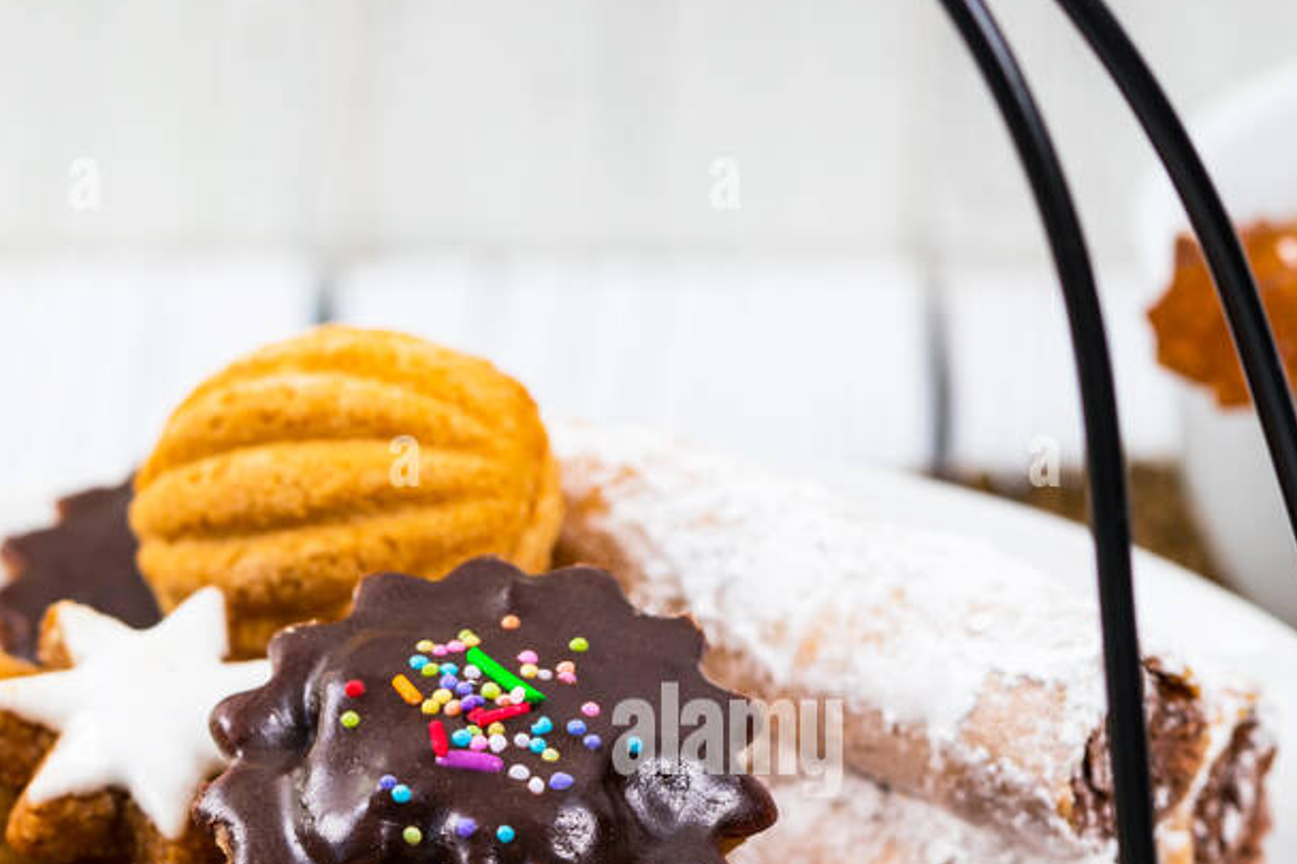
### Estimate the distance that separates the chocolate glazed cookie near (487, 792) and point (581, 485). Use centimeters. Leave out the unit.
8.7

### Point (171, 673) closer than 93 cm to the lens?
Yes.

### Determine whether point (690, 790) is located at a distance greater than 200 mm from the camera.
Yes.

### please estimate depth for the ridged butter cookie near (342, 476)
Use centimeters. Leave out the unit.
48.9

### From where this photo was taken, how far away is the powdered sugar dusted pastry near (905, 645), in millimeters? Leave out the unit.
500

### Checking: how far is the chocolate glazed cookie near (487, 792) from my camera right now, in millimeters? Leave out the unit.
439

